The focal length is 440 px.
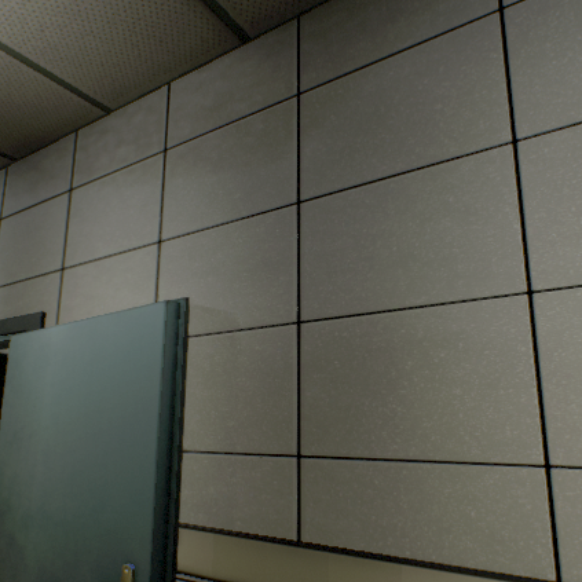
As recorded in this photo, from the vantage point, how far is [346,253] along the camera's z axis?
1616 millimetres

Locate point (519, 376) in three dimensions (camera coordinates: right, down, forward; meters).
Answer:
(0.66, 0.25, 1.18)

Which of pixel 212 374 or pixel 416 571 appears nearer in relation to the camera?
pixel 416 571

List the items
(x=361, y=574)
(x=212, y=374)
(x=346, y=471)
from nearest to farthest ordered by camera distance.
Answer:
(x=361, y=574) < (x=346, y=471) < (x=212, y=374)

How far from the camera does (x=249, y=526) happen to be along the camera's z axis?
1.60 meters

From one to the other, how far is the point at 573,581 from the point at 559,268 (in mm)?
828

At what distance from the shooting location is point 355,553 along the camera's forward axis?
4.27 feet

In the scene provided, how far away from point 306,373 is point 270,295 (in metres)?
0.36

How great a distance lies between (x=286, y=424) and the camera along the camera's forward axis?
1.61 m

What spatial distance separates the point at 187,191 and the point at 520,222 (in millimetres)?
1524

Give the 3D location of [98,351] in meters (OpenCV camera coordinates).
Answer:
(-0.83, 0.28, 2.05)

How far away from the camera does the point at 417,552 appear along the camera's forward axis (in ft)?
4.05

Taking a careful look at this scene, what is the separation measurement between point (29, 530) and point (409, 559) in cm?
184

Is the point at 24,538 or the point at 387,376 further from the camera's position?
the point at 24,538

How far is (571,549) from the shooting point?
39.9 inches

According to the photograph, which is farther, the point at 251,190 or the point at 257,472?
the point at 251,190

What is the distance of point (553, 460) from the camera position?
3.55ft

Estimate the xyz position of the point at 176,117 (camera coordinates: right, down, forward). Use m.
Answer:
(-0.56, -0.86, 2.39)

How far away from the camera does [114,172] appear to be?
8.57 feet

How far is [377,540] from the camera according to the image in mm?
1315

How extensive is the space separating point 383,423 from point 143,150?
1923mm

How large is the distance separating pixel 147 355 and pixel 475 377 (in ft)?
4.05

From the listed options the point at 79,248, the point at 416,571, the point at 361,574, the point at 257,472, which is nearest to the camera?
the point at 416,571
